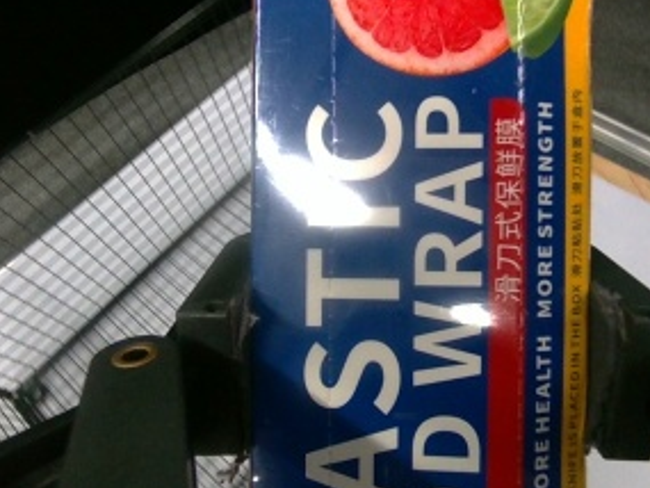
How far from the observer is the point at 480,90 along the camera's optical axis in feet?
0.217

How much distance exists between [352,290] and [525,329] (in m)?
0.024

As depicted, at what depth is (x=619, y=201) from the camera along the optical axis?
39.7 centimetres

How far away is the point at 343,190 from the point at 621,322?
0.040 meters

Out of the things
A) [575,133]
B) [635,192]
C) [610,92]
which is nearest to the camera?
[575,133]

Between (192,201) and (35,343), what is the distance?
0.165m

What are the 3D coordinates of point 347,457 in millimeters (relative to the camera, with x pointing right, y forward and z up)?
(3, 70, -30)

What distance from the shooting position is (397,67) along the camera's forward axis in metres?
0.068

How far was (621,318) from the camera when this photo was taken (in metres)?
0.062

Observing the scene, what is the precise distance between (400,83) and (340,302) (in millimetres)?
31

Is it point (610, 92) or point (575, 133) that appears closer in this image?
point (575, 133)

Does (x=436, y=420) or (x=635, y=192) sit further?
(x=635, y=192)

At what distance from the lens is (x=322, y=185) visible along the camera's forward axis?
0.069 meters

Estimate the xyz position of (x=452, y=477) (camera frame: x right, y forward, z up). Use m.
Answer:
(0.018, 0.068, -0.033)

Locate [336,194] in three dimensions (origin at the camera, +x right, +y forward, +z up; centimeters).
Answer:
(0.2, 6.9, 0.7)

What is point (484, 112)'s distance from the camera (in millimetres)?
66

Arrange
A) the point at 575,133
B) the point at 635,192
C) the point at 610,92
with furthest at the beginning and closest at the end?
1. the point at 610,92
2. the point at 635,192
3. the point at 575,133

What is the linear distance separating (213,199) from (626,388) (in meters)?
0.411

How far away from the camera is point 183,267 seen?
417 millimetres

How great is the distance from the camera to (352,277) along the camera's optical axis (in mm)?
68

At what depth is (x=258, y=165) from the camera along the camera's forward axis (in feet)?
0.234
